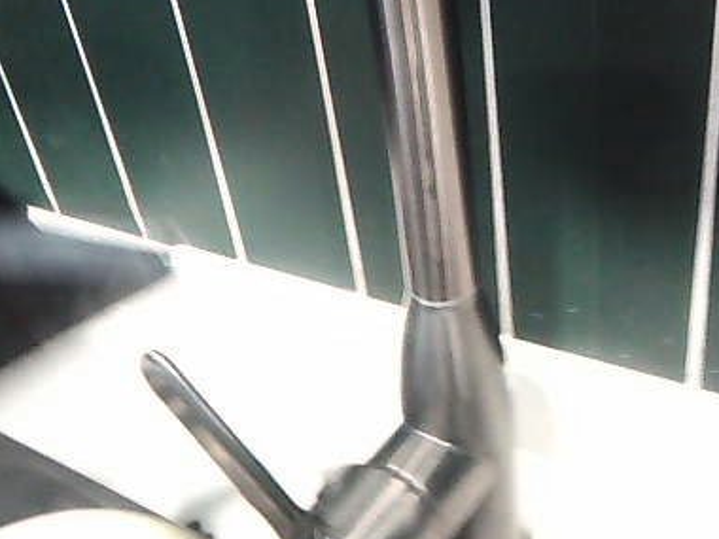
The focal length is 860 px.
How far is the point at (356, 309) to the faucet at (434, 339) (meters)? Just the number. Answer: 0.143
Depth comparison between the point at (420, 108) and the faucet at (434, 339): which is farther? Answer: faucet at (434, 339)
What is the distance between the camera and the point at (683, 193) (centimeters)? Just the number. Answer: 30.8
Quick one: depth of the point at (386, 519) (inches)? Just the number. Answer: 11.3
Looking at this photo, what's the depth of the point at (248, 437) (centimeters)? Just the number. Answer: 44.2
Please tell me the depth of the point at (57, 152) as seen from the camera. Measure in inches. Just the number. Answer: 21.1
